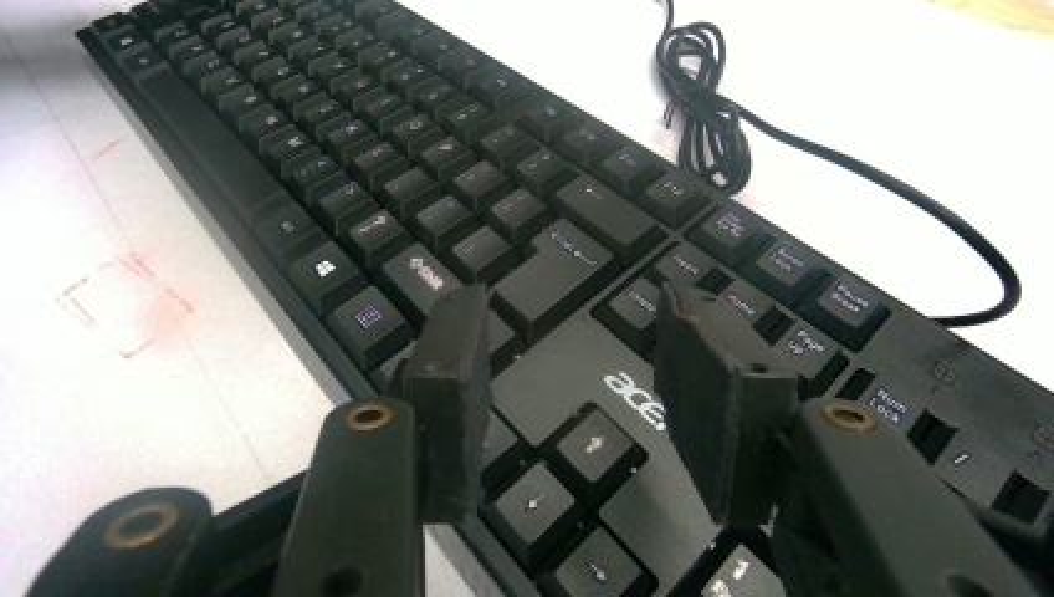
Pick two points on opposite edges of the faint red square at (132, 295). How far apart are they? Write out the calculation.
Real size ≈ 2.5 cm
Edge pixels: (99, 334), (152, 274)
Size in pixels = √((152 - 99)² + (334 - 274)²) = 80 px
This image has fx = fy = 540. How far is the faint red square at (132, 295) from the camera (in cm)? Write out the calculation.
Depth = focal length · real size / size in pixels = 540 · 2.5 / 80 = 16.9 cm
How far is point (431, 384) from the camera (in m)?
0.07
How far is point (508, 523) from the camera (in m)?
0.12
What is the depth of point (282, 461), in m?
0.14
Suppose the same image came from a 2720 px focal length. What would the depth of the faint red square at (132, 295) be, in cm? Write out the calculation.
Depth = focal length · real size / size in pixels = 2720 · 2.5 / 80 = 85.0 cm
